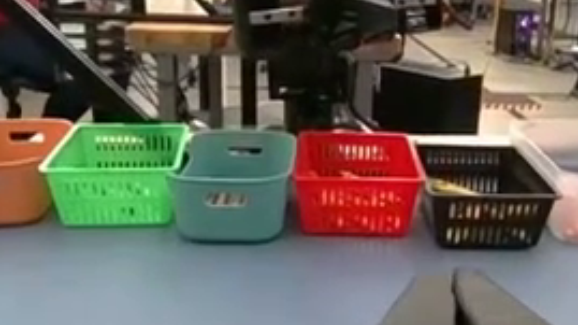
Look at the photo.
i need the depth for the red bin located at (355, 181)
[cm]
approx. 58.4 cm

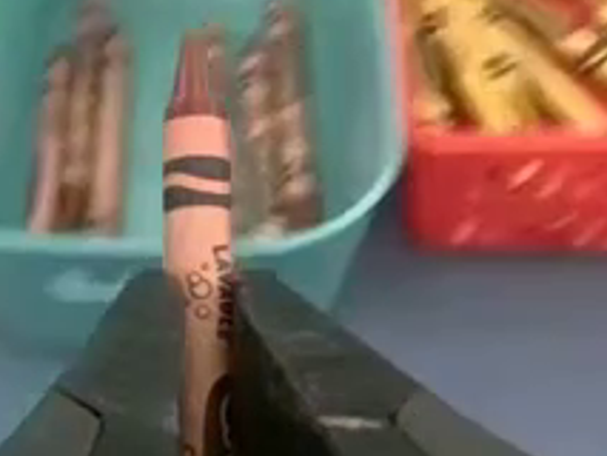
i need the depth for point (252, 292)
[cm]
approx. 10.0 cm

